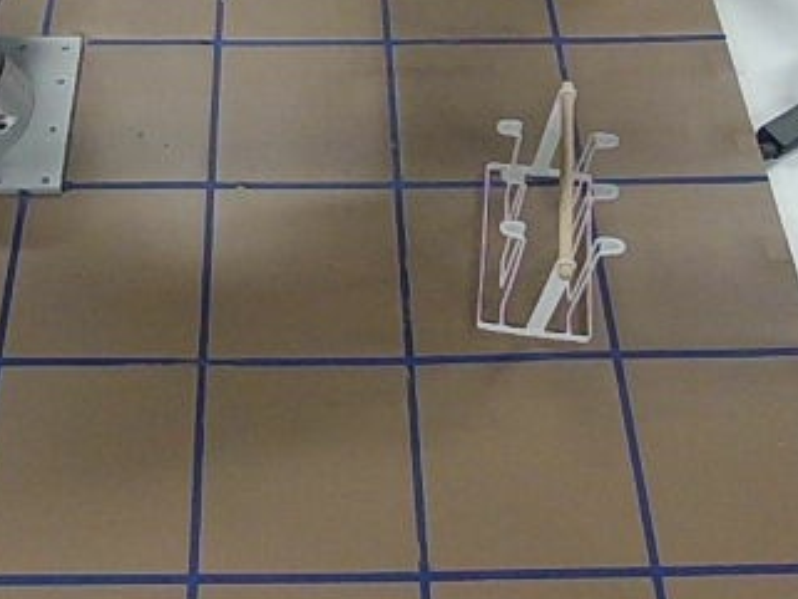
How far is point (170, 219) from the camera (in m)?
1.15
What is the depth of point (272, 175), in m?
1.18
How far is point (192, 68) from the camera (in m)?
1.27
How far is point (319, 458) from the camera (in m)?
1.00
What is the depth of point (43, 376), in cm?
105.4
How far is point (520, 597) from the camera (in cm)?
93.1
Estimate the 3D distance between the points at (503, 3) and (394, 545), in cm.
78.1
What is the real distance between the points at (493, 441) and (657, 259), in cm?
31.7
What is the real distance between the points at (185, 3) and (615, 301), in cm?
72.8
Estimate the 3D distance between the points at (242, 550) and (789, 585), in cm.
56.0
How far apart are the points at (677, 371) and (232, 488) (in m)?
0.52
